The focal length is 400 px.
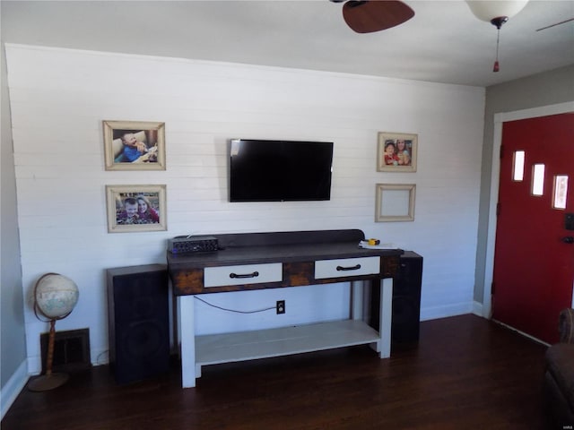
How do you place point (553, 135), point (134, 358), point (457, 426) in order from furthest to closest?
point (553, 135), point (134, 358), point (457, 426)

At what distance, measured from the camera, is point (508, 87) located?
3836mm

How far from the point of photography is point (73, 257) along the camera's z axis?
9.89 ft

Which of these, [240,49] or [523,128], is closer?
[240,49]

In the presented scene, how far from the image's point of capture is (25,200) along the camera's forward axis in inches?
113

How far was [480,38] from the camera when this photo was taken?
2.63 meters

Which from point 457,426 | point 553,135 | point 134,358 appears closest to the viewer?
point 457,426

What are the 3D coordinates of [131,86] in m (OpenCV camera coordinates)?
(-1.17, -0.97, 3.03)

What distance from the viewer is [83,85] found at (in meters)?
2.93

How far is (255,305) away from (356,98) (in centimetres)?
204

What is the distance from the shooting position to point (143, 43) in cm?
276

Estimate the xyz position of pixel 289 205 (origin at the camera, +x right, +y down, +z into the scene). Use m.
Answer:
(0.02, -0.08, 3.50)

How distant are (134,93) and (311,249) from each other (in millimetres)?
1813

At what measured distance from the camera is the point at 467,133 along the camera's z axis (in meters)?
4.07

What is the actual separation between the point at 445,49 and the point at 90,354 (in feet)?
11.4

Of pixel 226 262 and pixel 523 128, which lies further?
pixel 523 128

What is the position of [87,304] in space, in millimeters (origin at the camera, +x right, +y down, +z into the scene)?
(-1529, 684, 3082)

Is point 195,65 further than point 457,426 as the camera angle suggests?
Yes

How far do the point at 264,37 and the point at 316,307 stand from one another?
2298 millimetres

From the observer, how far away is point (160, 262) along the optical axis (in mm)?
3203

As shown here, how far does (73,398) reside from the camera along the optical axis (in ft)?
8.77

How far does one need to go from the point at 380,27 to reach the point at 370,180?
2.02 m

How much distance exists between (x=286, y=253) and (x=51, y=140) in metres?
1.89
